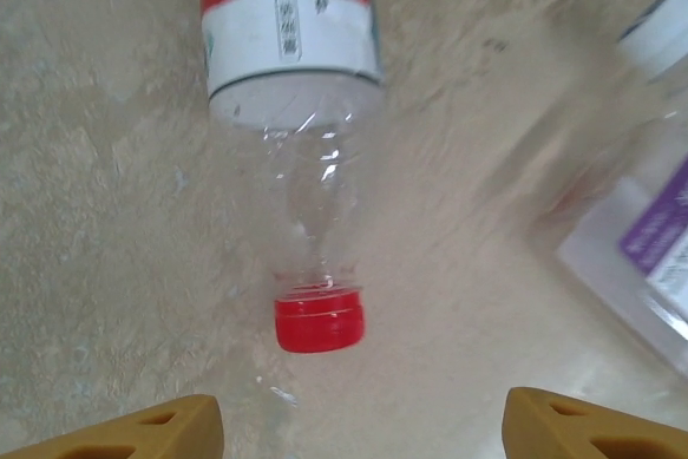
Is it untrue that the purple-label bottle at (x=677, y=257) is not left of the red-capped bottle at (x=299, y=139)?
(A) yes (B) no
(B)

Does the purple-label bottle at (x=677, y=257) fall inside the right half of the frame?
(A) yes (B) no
(A)

